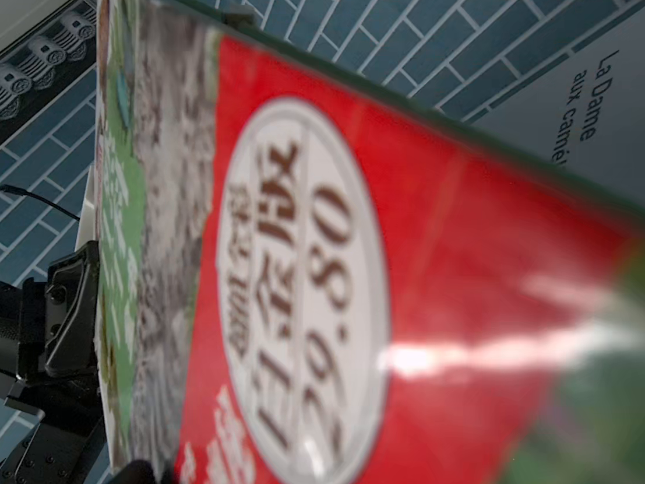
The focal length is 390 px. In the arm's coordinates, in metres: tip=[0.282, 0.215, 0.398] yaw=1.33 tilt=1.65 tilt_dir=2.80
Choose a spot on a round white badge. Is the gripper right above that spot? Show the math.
Round white badge: pixel (299, 246)
Spot straight below the gripper: (337, 476)
Offset right in the picture ≈ 0.043 m, ignoring height (the point only appears left of the landing spot because of the viewpoint)
Offset up in the picture ≈ -0.019 m, ignoring height (the point only appears above the landing spot because of the viewpoint)
Picture right, in the arm's axes = (cos(yaw), sin(yaw)) = (cos(1.33), sin(1.33)) = (0.238, 0.971)
Picture up, in the arm's axes = (-sin(yaw), cos(yaw)) = (-0.971, 0.238)
Move = offset right * picture right + offset up * picture up = 0.043 * (0.238, 0.971) + (-0.019) * (-0.971, 0.238) = (0.029, 0.037) m
New position = tip + move = (0.282, 0.215) + (0.029, 0.037) = (0.311, 0.252) m
Length of the move = sqrt(0.029^2 + 0.037^2) = 0.047 m
Lined up (within 0.02 m)? 0.047 >= 0.02, so no
